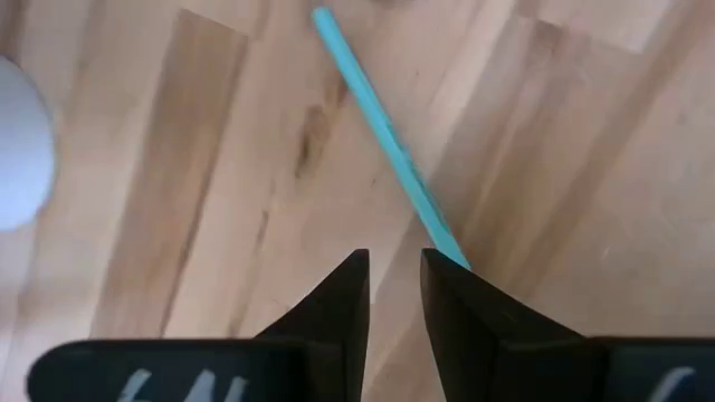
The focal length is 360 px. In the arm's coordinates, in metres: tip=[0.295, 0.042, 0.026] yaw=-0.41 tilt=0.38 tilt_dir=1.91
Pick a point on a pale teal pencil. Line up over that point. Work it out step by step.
Pale teal pencil: at (329, 29)
Where the gripper would land: (415, 242)
Offset right in the picture ≈ -0.032 m
Offset up in the picture ≈ 0.082 m
Picture right, in the arm's axes = (cos(yaw), sin(yaw)) = (cos(-0.41), sin(-0.41)) = (0.917, -0.399)
Picture up, in the arm's axes = (-sin(yaw), cos(yaw)) = (0.399, 0.917)
Move = offset right × picture right + offset up × picture up = -0.032 × (0.917, -0.399) + 0.082 × (0.399, 0.917) = (0.003, 0.088) m
New position = tip + move = (0.295, 0.042) + (0.003, 0.088) = (0.298, 0.130) m
Distance to move = √(0.003² + 0.088²) = 0.088 m
Already lined up (within 0.02 m)? 0.088 ≥ 0.02, so no
